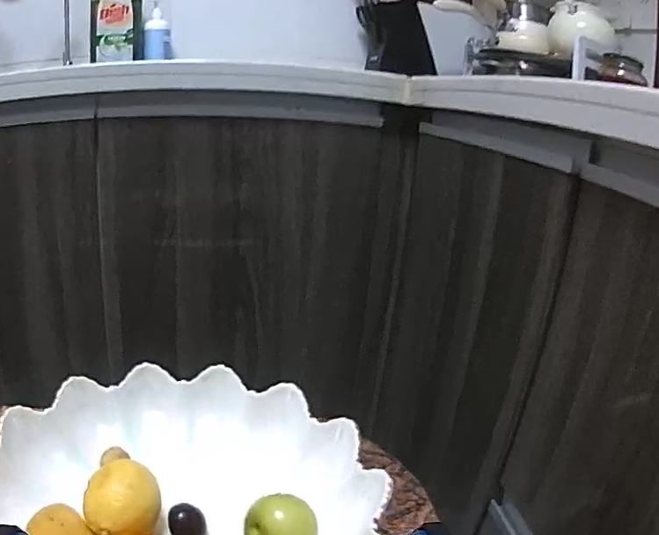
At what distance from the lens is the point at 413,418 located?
742mm

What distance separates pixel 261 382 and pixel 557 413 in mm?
525

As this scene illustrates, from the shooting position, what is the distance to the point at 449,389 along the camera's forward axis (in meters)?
0.640

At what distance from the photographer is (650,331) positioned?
33.6 centimetres

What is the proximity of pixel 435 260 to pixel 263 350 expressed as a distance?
31.1 centimetres

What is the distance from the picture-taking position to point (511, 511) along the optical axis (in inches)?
18.99

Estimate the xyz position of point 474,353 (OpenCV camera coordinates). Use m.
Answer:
(0.162, 0.088, 0.584)

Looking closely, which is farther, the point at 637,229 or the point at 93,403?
the point at 93,403

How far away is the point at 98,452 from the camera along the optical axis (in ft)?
1.250

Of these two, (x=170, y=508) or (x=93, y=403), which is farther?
(x=93, y=403)

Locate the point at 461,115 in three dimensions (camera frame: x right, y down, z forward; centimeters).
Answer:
(16.2, -18.6, 62.8)

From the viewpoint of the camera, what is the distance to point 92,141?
68.6 cm

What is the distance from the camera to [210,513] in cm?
36.2

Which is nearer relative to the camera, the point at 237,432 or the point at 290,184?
the point at 237,432

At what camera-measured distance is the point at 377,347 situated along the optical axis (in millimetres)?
878

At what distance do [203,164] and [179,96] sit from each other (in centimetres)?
10.3

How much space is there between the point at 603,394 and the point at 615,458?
5.0 centimetres
